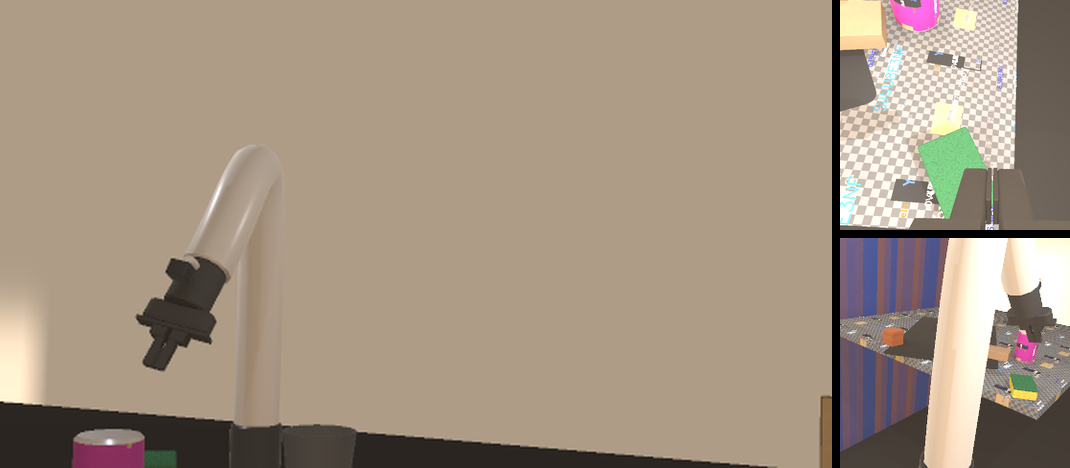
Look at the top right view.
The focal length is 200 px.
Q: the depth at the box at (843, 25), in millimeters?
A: Around 306 mm.
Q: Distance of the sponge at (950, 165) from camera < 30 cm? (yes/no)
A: Yes
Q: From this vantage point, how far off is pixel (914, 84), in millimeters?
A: Looks like 311 mm.
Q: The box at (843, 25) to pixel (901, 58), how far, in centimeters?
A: They're about 8.3 cm apart.
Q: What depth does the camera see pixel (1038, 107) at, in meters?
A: 1.086 m.
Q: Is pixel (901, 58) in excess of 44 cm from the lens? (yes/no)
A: No
